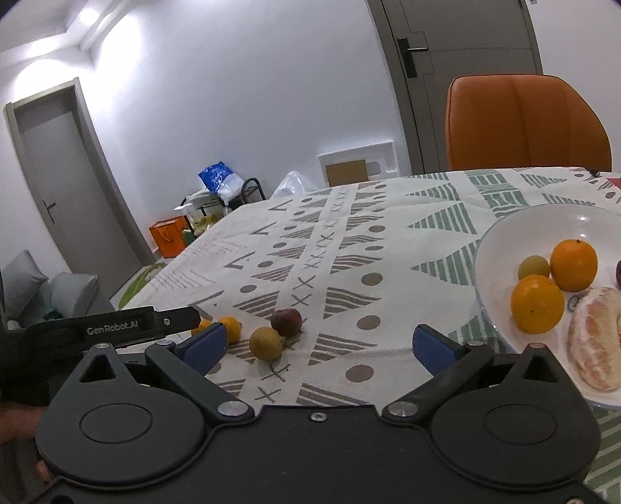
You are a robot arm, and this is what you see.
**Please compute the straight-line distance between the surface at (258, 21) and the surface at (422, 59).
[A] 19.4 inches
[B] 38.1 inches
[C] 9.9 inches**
[B]

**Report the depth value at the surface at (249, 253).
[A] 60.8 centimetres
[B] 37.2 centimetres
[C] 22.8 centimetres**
[B]

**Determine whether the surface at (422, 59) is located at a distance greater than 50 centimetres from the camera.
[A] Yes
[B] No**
[A]

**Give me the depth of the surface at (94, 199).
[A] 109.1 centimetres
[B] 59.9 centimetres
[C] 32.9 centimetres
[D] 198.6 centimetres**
[D]

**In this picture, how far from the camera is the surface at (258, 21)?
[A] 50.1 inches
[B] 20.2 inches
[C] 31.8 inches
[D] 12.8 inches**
[A]

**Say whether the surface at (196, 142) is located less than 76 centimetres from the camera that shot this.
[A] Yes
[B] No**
[B]

